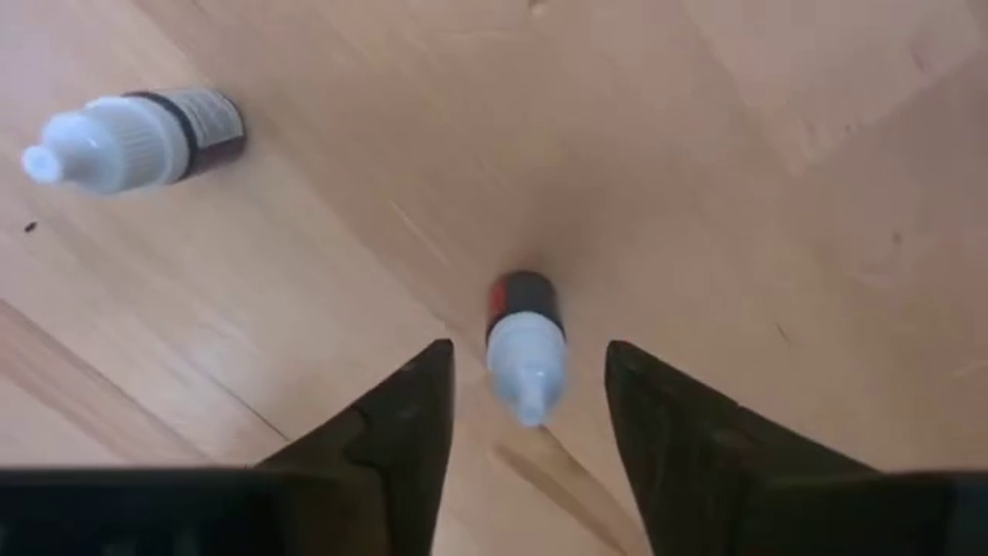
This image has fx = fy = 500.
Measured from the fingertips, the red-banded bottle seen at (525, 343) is 0.3 in away.
